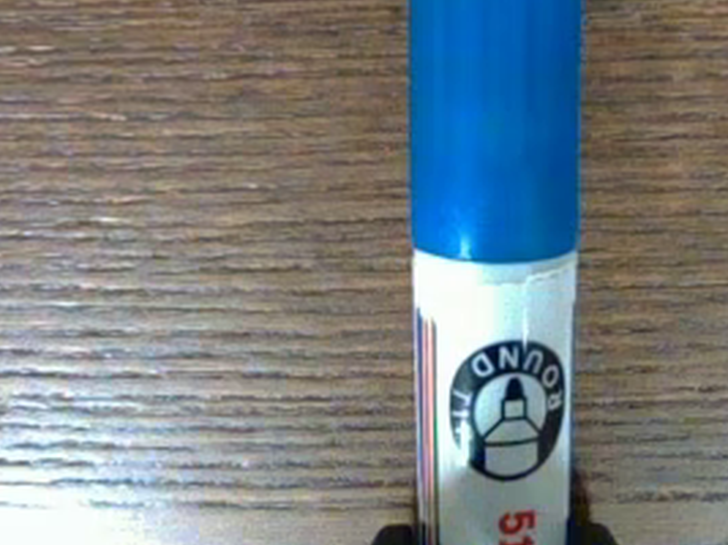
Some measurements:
Input: Could you estimate how far the point at (162, 331) is from the camera (cm)?
Output: Around 10.0 cm.
Input: nearer the camera? the point at (361, 254) or the point at (478, 6)
Output: The point at (478, 6).
Input: Does the point at (453, 401) sit beyond the 5.8 cm mark from the camera? Yes or no?
Output: Yes.
